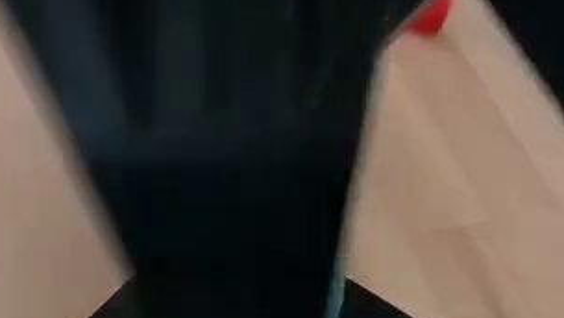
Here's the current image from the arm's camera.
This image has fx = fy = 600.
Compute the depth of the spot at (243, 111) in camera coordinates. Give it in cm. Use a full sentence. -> In this image, the depth of the spot at (243, 111) is roughly 5.9 cm.
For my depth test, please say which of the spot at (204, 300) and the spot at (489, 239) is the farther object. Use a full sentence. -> Given the spot at (204, 300) and the spot at (489, 239), the farther one from the lens is the spot at (489, 239).
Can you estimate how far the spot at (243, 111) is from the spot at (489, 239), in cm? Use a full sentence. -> The spot at (489, 239) and the spot at (243, 111) sit about 20.0 cm from each other.
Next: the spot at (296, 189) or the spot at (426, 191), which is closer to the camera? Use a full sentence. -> Of the spot at (296, 189) and the spot at (426, 191), nearest the camera position is the spot at (296, 189).
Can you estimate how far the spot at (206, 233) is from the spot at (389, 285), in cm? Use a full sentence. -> From the spot at (389, 285) to the spot at (206, 233) it is 14.7 cm.
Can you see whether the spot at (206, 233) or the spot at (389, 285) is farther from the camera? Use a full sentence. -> Given the spot at (206, 233) and the spot at (389, 285), the farther one from the lens is the spot at (389, 285).
